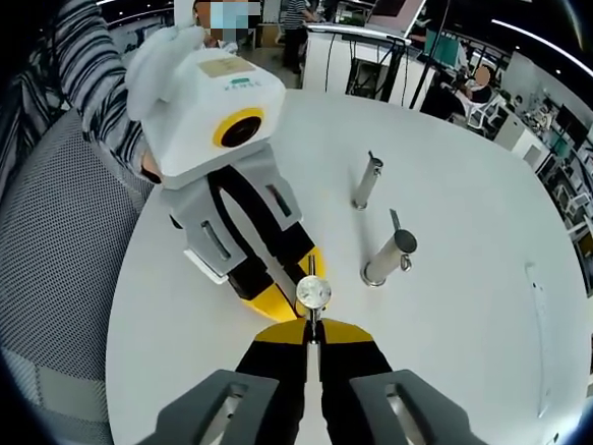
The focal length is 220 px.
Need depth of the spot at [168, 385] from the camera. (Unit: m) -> 0.114 meters
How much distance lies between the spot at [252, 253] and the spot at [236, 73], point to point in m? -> 0.100 meters
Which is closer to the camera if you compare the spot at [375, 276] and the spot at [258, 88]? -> the spot at [258, 88]
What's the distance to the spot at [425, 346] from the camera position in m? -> 0.147 meters
